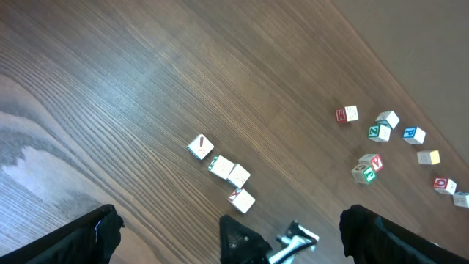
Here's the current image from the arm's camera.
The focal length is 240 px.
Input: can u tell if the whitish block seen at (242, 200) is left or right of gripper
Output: right
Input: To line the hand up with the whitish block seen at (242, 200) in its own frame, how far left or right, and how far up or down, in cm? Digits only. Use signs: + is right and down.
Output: 1.2, 20.4
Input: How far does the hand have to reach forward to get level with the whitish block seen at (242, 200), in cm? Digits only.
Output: 23.6
